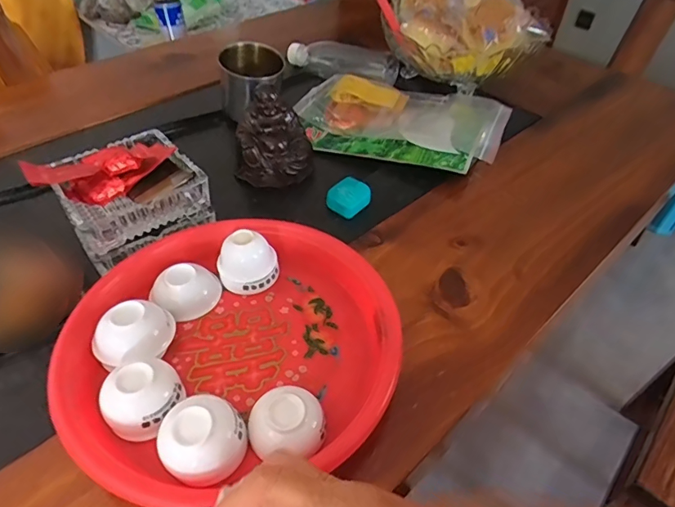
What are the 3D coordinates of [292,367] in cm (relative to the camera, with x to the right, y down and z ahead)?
(-3.6, 9.0, 36.8)

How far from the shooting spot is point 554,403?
1.12 metres

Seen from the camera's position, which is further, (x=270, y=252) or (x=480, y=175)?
(x=480, y=175)

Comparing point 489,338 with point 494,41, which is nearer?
point 489,338

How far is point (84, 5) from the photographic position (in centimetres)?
136.9

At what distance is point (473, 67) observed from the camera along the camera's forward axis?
604 millimetres

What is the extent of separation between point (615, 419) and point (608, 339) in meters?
0.20

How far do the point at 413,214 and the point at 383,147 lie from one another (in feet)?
0.38

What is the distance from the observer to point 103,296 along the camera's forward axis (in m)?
0.39

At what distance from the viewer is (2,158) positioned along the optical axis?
56.0 centimetres

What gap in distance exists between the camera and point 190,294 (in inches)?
16.00

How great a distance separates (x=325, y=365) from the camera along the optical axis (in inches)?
14.60

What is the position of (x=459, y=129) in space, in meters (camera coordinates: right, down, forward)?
(0.141, -0.143, 0.538)

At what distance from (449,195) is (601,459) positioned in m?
0.85

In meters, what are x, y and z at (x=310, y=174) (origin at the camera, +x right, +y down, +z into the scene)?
(-0.032, -0.095, 0.560)

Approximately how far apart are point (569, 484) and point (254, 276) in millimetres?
928

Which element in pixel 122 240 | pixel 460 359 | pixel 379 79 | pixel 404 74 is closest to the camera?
pixel 460 359

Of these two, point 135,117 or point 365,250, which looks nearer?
point 365,250

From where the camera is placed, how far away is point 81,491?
0.997ft

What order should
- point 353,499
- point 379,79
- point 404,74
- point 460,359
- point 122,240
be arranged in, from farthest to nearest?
point 404,74 → point 379,79 → point 122,240 → point 460,359 → point 353,499

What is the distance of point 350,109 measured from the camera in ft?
2.12

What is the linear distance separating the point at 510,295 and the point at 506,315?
26mm

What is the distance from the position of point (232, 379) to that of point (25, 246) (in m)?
0.22
